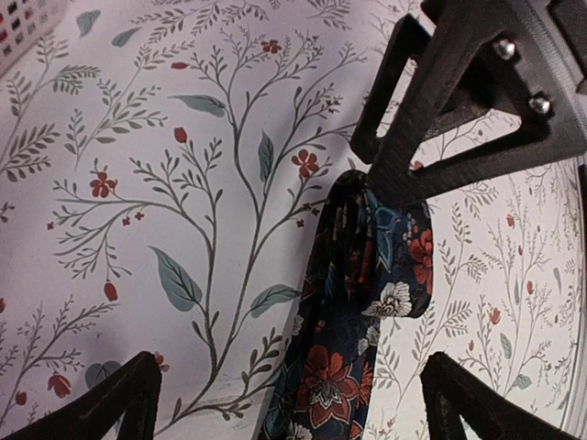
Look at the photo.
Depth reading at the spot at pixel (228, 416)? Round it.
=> 12 cm.
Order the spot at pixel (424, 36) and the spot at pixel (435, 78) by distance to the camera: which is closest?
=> The spot at pixel (435, 78).
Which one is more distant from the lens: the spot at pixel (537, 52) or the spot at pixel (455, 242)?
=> The spot at pixel (455, 242).
